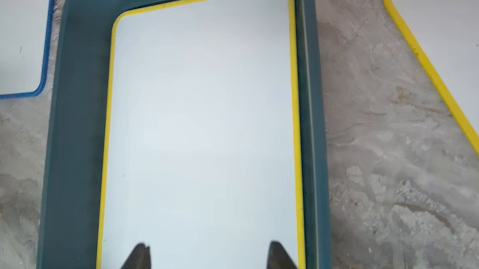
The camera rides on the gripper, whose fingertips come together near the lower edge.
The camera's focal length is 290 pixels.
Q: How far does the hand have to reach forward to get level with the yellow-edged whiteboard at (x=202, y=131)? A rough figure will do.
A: Around 8 inches
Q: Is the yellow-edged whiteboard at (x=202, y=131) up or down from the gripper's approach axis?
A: Down
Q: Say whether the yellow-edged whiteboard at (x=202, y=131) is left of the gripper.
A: Yes
